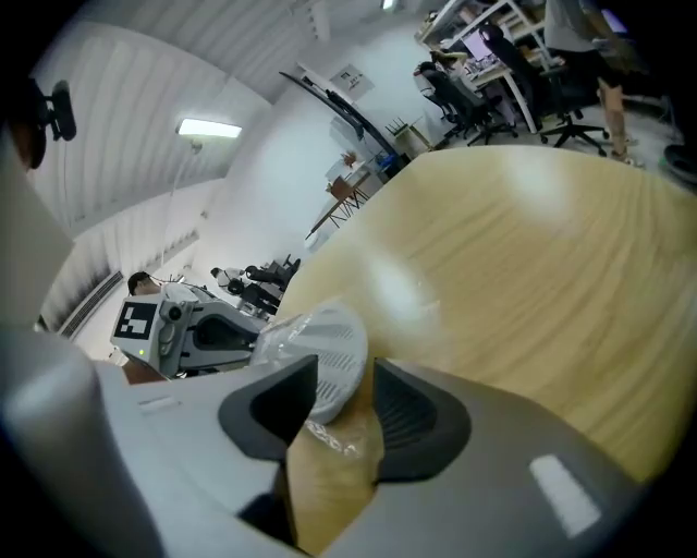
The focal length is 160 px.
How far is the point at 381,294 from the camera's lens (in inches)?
7.00

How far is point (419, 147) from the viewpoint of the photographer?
2.361 meters

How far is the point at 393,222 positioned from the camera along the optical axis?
0.261 m

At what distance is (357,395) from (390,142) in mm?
3398

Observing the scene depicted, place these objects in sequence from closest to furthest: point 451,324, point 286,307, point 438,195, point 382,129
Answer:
point 451,324
point 438,195
point 286,307
point 382,129

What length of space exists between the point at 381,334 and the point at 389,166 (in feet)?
8.124

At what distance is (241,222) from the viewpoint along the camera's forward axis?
3.346m

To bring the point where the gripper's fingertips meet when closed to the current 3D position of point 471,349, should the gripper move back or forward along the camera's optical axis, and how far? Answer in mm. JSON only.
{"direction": "back", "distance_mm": 26}

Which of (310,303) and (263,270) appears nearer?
(310,303)

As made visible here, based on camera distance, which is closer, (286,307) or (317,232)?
(286,307)

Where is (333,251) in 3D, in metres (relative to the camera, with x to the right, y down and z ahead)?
(-0.031, -0.066, 0.415)

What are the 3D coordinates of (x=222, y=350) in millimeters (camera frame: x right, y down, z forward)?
(-144, 86, 157)

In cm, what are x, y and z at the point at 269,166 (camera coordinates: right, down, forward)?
(-152.6, -221.5, 274.3)

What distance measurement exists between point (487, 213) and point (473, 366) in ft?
0.460

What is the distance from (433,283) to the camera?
0.435 feet

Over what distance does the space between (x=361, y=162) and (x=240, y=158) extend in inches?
104.15

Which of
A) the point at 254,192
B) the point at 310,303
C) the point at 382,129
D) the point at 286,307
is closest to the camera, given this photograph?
the point at 310,303

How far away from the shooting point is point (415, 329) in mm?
120

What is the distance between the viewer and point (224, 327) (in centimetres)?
19.0

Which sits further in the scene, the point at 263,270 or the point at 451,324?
the point at 263,270

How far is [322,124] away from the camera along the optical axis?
7.736 feet

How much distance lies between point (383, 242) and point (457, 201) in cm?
11.8

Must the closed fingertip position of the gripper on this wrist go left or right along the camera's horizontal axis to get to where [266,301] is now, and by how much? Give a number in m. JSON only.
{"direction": "left", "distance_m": 1.459}

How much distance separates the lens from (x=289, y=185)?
2.967 metres

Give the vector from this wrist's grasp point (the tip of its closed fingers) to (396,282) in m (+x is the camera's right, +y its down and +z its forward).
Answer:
(0.061, -0.047, 0.064)

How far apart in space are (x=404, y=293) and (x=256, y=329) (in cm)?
17.7

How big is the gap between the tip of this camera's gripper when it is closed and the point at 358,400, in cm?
5.1
